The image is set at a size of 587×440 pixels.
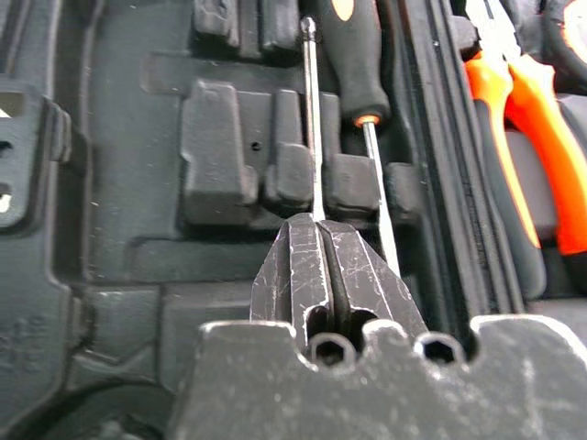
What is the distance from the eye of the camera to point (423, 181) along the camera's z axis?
0.420 ft

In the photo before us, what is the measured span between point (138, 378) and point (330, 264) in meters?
0.063

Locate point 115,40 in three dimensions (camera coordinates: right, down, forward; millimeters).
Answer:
(-68, -69, 139)

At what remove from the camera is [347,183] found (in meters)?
0.121

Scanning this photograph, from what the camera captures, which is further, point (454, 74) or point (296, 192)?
point (454, 74)

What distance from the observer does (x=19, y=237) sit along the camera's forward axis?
0.304ft

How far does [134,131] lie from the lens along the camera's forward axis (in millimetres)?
129

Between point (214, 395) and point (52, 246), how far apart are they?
0.254ft

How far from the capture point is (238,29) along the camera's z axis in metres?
0.146

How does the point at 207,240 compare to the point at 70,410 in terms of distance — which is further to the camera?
the point at 207,240

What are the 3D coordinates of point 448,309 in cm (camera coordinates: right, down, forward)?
(5.0, 2.9, 11.5)

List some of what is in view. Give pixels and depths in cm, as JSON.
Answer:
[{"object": "thin steel screwdriver shaft", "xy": [311, 118], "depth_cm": 12.9}]

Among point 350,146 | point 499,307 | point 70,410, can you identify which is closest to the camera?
point 70,410

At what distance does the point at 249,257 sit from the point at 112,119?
0.070 m

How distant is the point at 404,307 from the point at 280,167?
6.6 centimetres

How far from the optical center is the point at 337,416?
1.66 inches

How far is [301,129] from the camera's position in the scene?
0.128 metres

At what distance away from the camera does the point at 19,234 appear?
9.3cm
